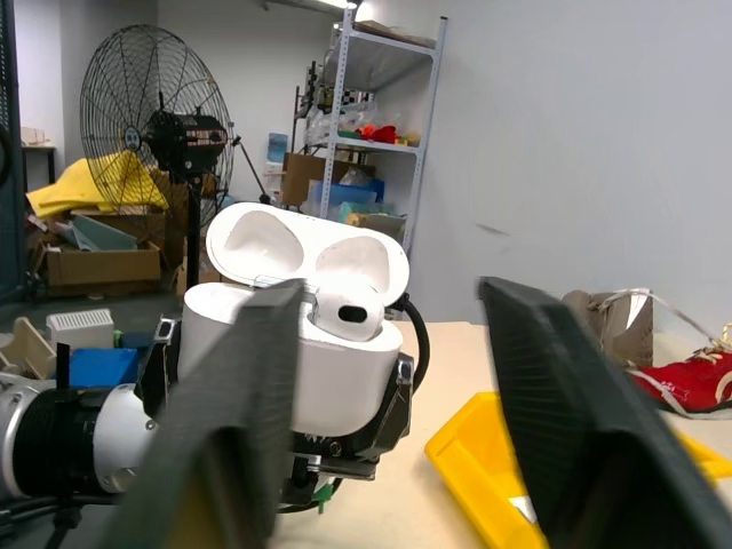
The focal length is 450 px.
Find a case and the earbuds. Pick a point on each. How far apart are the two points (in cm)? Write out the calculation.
Case: pixel (348, 383), depth ~ 15.0 cm
Earbuds: pixel (347, 316), depth ~ 14.9 cm
Gap across the image ~ 2.3 cm
Depth gap = 15.0 - 14.9 = 0.1 cm
Straight-line distance = sqrt(gap across the image**2 + depth gap**2) = sqrt(2.3**2 + 0.1**2) = 2.3 cm
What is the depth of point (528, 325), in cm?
7.6
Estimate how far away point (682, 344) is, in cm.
83.5
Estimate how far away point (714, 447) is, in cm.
49.3
